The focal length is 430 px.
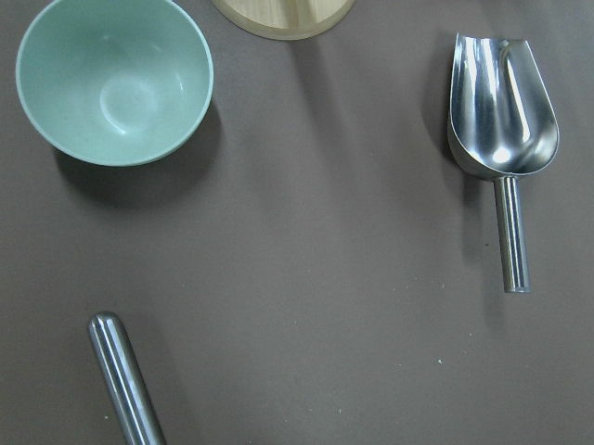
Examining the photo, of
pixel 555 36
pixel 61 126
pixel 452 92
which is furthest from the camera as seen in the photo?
pixel 555 36

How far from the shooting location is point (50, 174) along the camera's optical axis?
345 mm

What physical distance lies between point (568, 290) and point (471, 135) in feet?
0.568

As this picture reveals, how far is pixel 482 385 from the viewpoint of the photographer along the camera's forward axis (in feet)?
1.240

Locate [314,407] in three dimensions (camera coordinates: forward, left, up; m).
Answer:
(0.357, -0.013, -0.155)

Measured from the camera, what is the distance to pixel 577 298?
397mm

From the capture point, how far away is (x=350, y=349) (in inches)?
14.37

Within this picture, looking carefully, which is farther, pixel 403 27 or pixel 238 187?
pixel 403 27

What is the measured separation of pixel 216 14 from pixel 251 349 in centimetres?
29.1

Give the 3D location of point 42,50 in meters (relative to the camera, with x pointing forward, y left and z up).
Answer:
(0.307, 0.184, 0.123)

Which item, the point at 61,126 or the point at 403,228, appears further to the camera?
the point at 403,228

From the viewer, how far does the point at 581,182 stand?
408 mm

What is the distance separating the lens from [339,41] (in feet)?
1.273

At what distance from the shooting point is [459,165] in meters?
0.369

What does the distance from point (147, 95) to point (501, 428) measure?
41.8cm

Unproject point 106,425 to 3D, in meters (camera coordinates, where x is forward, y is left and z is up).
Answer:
(0.335, 0.150, -0.160)

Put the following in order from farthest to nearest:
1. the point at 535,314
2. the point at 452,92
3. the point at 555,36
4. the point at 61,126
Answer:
the point at 555,36, the point at 535,314, the point at 452,92, the point at 61,126

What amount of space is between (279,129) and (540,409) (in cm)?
34.2

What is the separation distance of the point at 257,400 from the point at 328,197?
179 mm

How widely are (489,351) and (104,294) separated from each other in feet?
1.091

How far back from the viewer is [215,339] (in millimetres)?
351

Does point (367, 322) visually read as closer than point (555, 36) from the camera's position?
Yes

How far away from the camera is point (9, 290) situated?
0.334 metres
